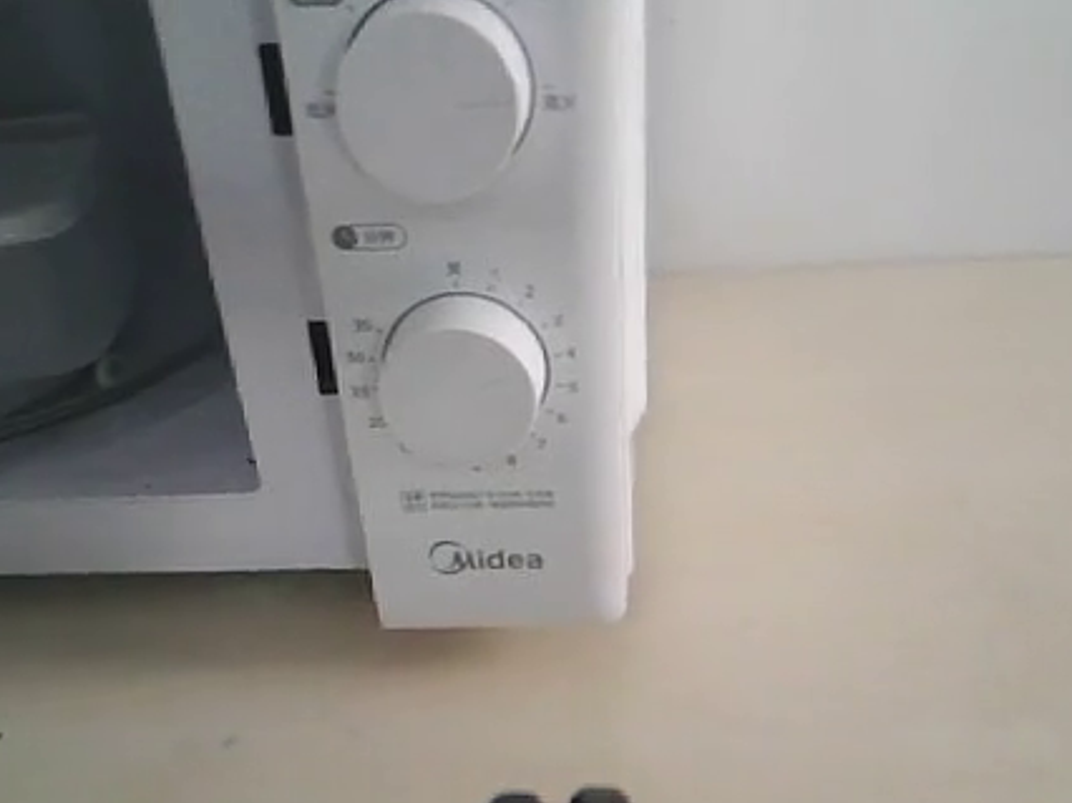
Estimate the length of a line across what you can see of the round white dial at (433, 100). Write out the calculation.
Real span ≈ 4.5 cm
Endpoints: (338, 100), (532, 100)
Span in pixels = 532 - 338 = 194 px
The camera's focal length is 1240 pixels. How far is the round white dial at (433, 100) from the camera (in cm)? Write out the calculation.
Distance from the camera = focal length · real span / span in pixels = 1240 · 4.5 / 194 = 28.8 cm
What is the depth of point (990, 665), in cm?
40.1
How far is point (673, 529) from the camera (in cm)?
47.8
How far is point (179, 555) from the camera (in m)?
0.431
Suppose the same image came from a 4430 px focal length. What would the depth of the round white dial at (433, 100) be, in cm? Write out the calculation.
Distance from the camera = focal length · real span / span in pixels = 4430 · 4.5 / 194 = 102.8 cm
